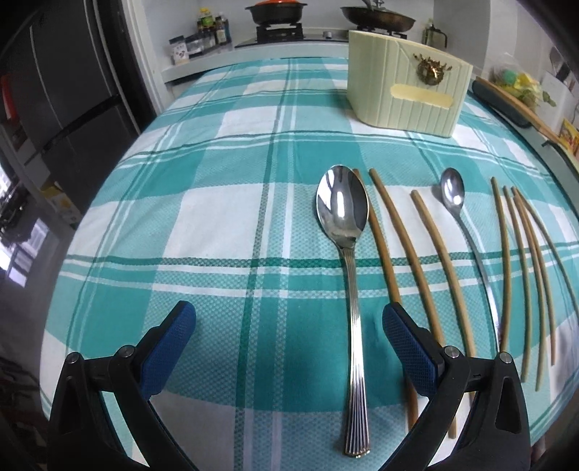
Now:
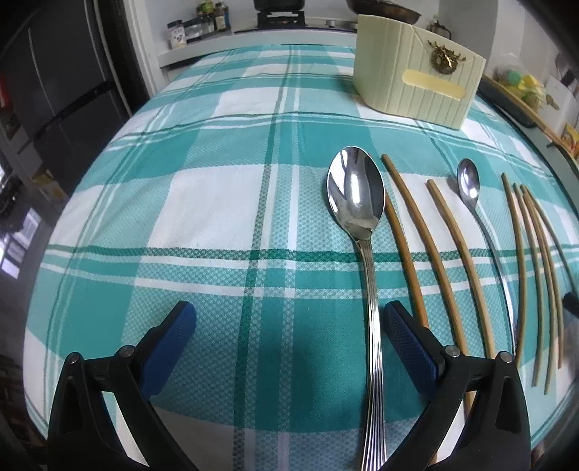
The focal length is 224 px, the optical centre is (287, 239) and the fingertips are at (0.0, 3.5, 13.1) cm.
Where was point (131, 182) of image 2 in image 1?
[145, 199]
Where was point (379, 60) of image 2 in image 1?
[368, 76]
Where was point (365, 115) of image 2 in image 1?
[357, 130]
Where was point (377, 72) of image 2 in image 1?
[367, 88]
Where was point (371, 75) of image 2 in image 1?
[362, 91]
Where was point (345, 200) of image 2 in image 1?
[331, 214]
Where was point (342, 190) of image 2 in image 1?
[329, 206]
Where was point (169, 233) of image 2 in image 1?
[182, 244]
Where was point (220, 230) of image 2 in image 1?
[225, 242]
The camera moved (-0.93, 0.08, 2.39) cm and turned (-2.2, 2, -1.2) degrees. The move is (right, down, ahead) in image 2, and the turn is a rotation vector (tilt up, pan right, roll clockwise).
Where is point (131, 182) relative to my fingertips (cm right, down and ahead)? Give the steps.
Match in image 1: (145, 199)
Lens distortion: too large to triangulate
Depth ≈ 17.3 cm
Right of the camera ≈ -15.1 cm
Down from the camera ≈ -5.6 cm
Offset = (right, down, depth) − fingertips = (-15.1, -5.6, 17.3) − (0.0, 3.5, 13.1) = (-15.1, -9.1, 4.2) cm
Between the fingers? no
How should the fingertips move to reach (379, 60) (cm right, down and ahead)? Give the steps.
Match in image 1: (368, 76)
Lens distortion: too large to triangulate
Depth ≈ 17.6 cm
Right of the camera ≈ 10.4 cm
Down from the camera ≈ -20.3 cm
Offset = (right, down, depth) − fingertips = (10.4, -20.3, 17.6) − (0.0, 3.5, 13.1) = (10.4, -23.8, 4.5) cm
Between the fingers? no
